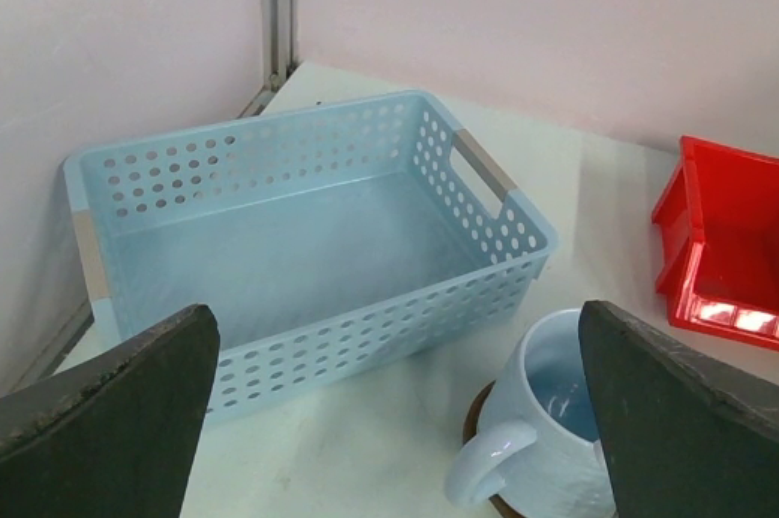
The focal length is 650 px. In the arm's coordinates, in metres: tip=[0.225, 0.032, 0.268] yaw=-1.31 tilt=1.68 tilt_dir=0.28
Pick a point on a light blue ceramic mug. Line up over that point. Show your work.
Light blue ceramic mug: at (532, 460)
Spot straight below the gripper: below the picture
Error right in the picture ~ 0.087 m
Error up in the picture ~ 0.066 m
Picture right, in the arm's axes = (cos(yaw), sin(yaw)) = (cos(-1.31), sin(-1.31)) = (0.258, -0.966)
Picture up, in the arm's axes = (-sin(yaw), cos(yaw)) = (0.966, 0.258)
Move = error right * picture right + error up * picture up = 0.087 * (0.258, -0.966) + 0.066 * (0.966, 0.258) = (0.086, -0.067) m
Target = tip + move = (0.225, 0.032) + (0.086, -0.067) = (0.311, -0.035) m
Distance to move = sqrt(0.086**2 + (-0.067)**2) = 0.109 m
Lined up before moving (within 0.02 m)? 0.109 >= 0.02, so no
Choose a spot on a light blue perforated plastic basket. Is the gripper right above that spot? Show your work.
Light blue perforated plastic basket: at (303, 220)
Spot straight below the gripper: below the picture
Error right in the picture ~ -0.059 m
Error up in the picture ~ 0.315 m
Picture right, in the arm's axes = (cos(yaw), sin(yaw)) = (cos(-1.31), sin(-1.31)) = (0.258, -0.966)
Picture up, in the arm's axes = (-sin(yaw), cos(yaw)) = (0.966, 0.258)
Move = error right * picture right + error up * picture up = -0.059 * (0.258, -0.966) + 0.315 * (0.966, 0.258) = (0.289, 0.138) m
Target = tip + move = (0.225, 0.032) + (0.289, 0.138) = (0.514, 0.170) m
Distance to move = sqrt(0.289**2 + 0.138**2) = 0.320 m
Lined up (within 0.02 m)? 0.320 >= 0.02, so no
